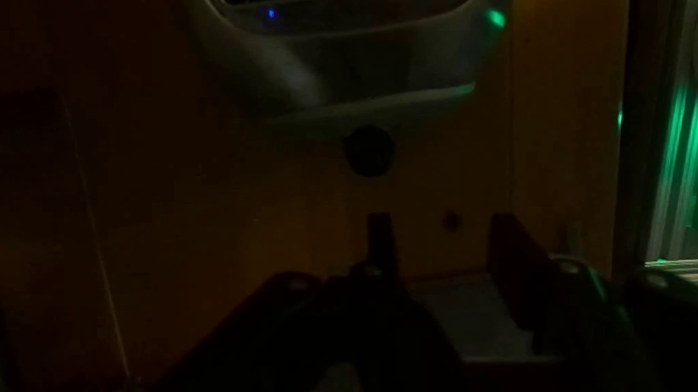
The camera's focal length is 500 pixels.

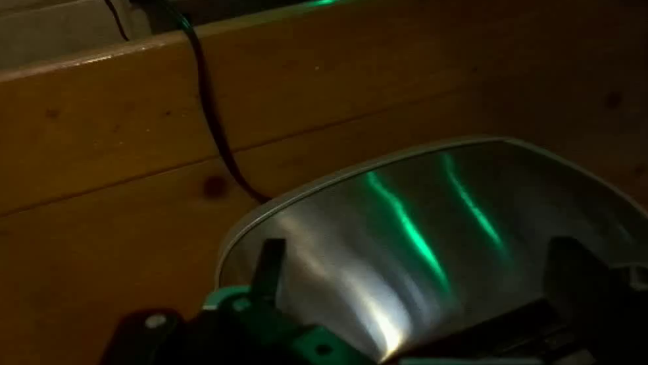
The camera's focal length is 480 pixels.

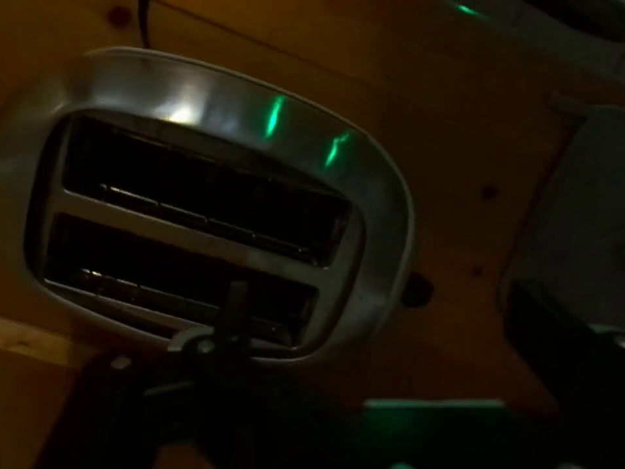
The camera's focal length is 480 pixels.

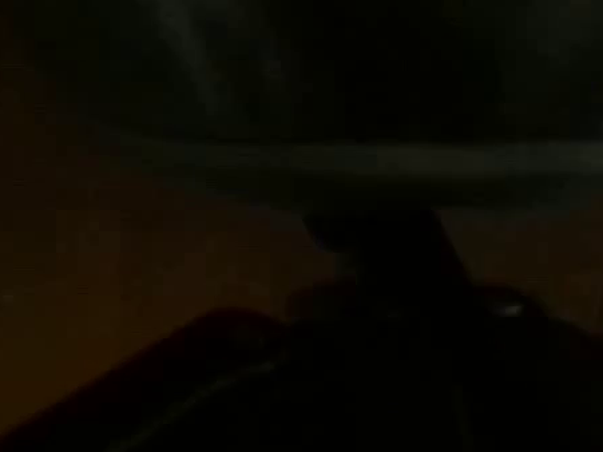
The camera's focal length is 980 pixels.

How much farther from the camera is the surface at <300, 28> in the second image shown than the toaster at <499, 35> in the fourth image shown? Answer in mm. 226 mm.
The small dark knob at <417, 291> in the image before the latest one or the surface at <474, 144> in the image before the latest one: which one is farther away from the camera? The surface at <474, 144> in the image before the latest one.
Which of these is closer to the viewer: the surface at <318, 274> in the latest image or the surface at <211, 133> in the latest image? The surface at <211, 133> in the latest image.
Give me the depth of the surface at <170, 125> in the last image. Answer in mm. 125 mm.
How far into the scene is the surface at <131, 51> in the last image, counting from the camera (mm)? 116 mm.
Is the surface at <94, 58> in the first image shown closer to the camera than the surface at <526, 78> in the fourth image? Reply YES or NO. NO.
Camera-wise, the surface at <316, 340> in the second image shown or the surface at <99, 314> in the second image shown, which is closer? The surface at <316, 340> in the second image shown.
